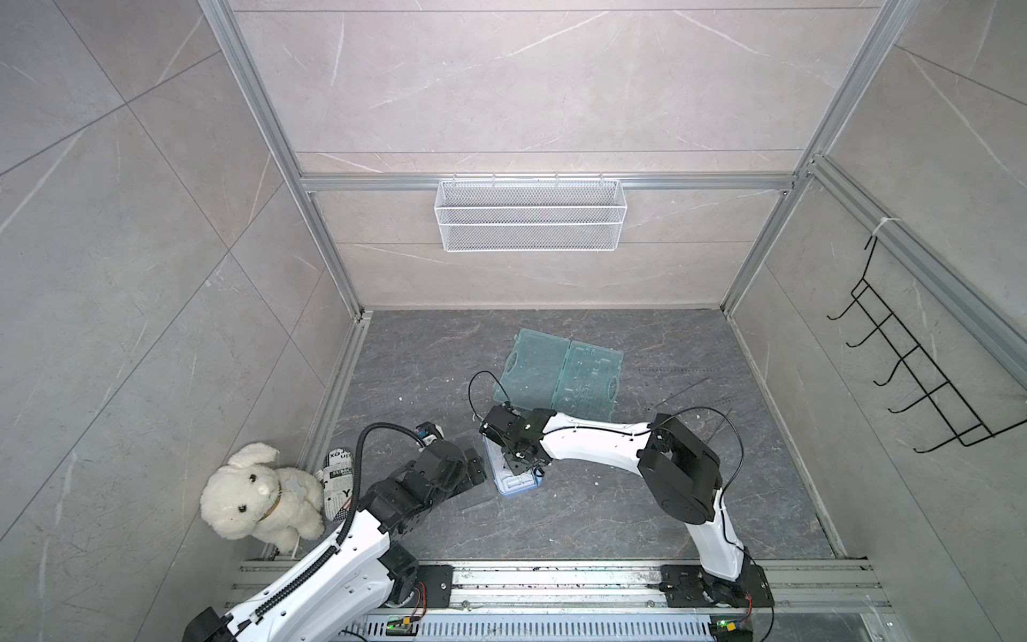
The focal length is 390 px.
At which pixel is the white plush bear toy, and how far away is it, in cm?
(289, 507), 76.2 cm
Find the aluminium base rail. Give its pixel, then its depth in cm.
(478, 587), 76.5 cm
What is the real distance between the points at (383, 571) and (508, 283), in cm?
81.2
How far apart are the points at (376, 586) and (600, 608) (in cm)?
41.4
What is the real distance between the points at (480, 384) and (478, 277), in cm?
33.7
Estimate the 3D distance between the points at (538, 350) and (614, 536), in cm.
51.7
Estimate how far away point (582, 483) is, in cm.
88.2
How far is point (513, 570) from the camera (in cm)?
78.2
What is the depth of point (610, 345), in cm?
113.9
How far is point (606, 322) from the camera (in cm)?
120.0
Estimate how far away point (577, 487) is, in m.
0.878
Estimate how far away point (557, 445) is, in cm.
61.7
